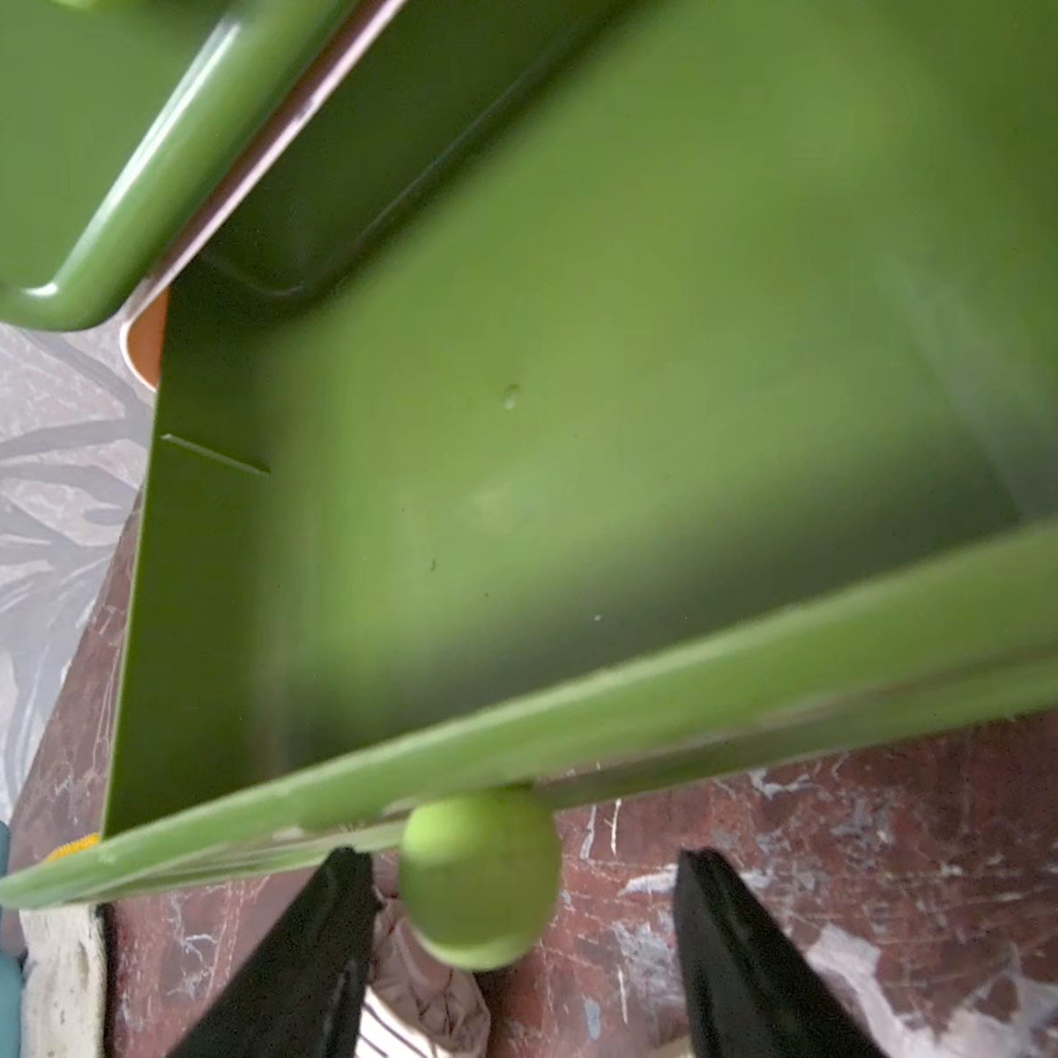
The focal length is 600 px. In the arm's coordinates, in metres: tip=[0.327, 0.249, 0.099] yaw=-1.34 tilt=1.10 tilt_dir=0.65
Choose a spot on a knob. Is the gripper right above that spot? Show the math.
Knob: pixel (480, 878)
Where the gripper would land: (524, 872)
Gap right in the image ≈ 0.006 m, after correcting for the viewing angle (in raw pixels, the point is left of the landing spot)
Gap up in the image ≈ 0.000 m
Image right, in the arm's axes = (cos(yaw), sin(yaw)) = (cos(-1.34), sin(-1.34)) = (0.229, -0.973)
Image up, in the arm's axes = (-sin(yaw), cos(yaw)) = (0.973, 0.229)
Move = gap right × image right + gap up × image up = 0.006 × (0.229, -0.973) + 0.000 × (0.973, 0.229) = (0.001, -0.006) m
Goal = tip + move = (0.327, 0.249) + (0.001, -0.006) = (0.328, 0.243) m
Length of the move = √(0.001² + (-0.006)²) = 0.006 m
Lined up (within 0.02 m)? 0.006 < 0.02, so yes
